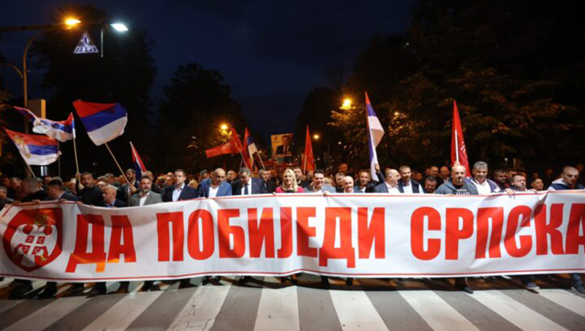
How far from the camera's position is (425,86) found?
51.1 feet

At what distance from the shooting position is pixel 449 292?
5219 millimetres

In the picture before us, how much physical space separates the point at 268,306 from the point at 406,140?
576 inches

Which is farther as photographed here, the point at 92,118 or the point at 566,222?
the point at 92,118

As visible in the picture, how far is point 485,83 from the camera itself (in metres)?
13.7

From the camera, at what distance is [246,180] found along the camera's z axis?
703cm

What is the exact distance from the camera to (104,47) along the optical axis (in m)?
33.2

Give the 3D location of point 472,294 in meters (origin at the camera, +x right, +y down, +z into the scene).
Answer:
(2.63, 1.87, 5.16)

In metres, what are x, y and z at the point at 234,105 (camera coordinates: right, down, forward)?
(-9.41, -9.77, 57.19)

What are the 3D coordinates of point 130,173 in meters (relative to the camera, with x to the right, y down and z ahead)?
(-4.39, 0.23, 9.57)

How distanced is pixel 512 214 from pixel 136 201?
6.13 meters

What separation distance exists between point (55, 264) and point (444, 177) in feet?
28.8

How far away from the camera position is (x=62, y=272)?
5.42 metres

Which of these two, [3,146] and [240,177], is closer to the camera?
[240,177]

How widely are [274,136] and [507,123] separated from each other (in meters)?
21.9

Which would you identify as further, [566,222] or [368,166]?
[368,166]

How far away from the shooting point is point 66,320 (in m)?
4.57

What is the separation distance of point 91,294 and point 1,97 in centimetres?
1442

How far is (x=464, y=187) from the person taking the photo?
5824mm

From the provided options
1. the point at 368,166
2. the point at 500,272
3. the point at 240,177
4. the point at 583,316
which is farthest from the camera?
the point at 368,166

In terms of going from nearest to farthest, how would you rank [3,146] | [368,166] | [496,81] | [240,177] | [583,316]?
1. [583,316]
2. [240,177]
3. [496,81]
4. [3,146]
5. [368,166]

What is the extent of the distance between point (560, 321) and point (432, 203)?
2.04 metres

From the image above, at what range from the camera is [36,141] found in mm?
8680
